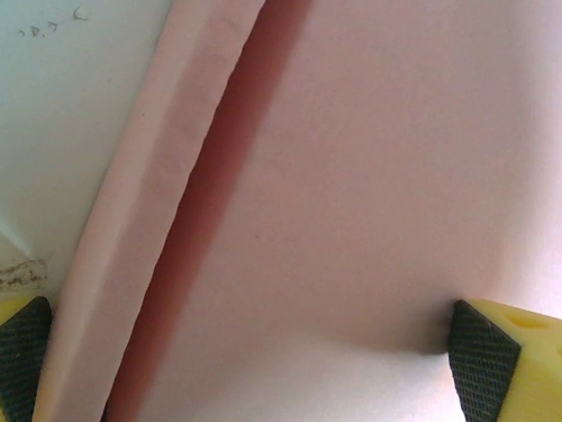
**Determine if the pink sheet at <400, 159> is positioned left of the end effector. Format: JSON**
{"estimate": false}

**Is the pink sheet at <400, 159> beyond where the jaws end up after a 0.84 cm advance along their pointing direction? Format: JSON**
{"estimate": true}

**I'm the arm. In my wrist camera, how far is the pink sheet at <400, 159> above or below where I'm pointing, in cm? Format: JSON Use signs: + is down.**
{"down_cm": -2.8}

